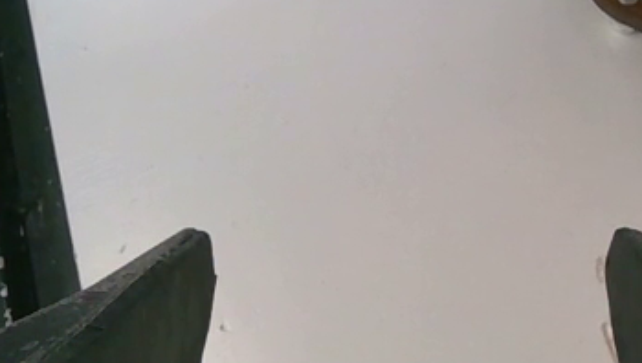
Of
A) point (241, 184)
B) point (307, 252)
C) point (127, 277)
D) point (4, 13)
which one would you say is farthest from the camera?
point (4, 13)

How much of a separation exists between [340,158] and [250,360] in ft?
0.380

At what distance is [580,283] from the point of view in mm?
372

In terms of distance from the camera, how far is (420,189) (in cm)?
41.5

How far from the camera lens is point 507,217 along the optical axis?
396mm

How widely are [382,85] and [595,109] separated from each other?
0.390 ft

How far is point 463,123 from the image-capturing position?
1.390 ft

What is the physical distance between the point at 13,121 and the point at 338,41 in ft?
0.692

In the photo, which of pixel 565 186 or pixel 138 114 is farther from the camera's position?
pixel 138 114

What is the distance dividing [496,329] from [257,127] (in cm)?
17.8

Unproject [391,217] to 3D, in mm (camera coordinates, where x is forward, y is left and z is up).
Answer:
(414, -38, -19)

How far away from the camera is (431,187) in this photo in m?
0.414

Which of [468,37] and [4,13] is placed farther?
[4,13]

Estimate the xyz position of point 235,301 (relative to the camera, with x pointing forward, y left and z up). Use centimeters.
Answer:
(42.0, 4.2, -6.2)

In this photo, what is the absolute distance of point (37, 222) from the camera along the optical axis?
0.481m

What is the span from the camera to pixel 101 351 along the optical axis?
0.327 ft

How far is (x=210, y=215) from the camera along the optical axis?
444mm

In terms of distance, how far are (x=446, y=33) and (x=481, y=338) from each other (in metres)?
0.177

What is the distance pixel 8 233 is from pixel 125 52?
0.419 feet

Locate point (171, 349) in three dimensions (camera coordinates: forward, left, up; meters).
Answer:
(0.125, 0.022, -0.026)

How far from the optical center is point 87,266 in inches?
17.85

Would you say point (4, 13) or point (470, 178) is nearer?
point (470, 178)

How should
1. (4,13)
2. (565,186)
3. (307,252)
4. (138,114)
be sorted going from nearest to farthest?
(565,186), (307,252), (138,114), (4,13)
